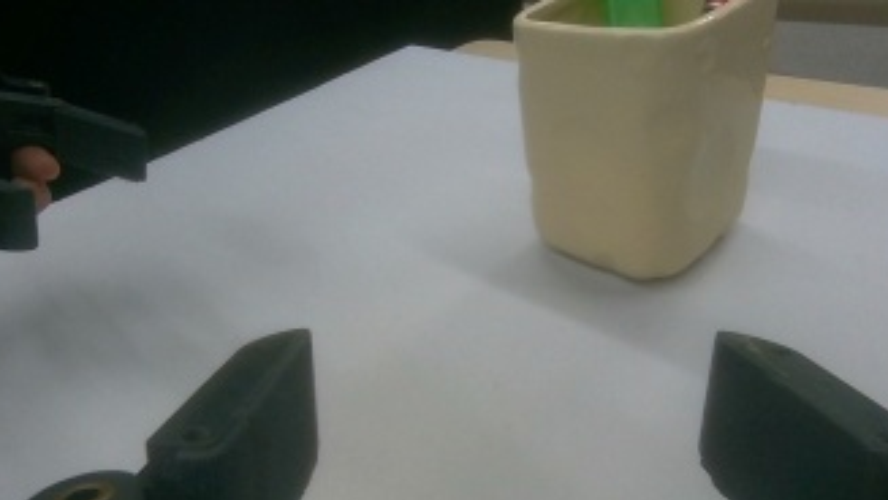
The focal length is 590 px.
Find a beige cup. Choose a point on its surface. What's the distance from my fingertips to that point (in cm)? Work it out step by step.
Where the fingertips would meet: pixel (501, 360), depth ≈ 11.2 cm
Beige cup: pixel (642, 96), depth ≈ 21.2 cm
Forward = object depth - fingertip depth = 21.2 - 11.2 = 10.0 cm
Right of the fingertips ≈ 5.9 cm
Down from the fingertips ≈ -8.9 cm
Distance = √(forward² + right² + down²) = √(10.0² + 5.9² + (-8.9)²) = 14.6 cm
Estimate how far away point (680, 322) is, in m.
0.252
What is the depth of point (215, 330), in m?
0.301
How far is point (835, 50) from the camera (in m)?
1.468
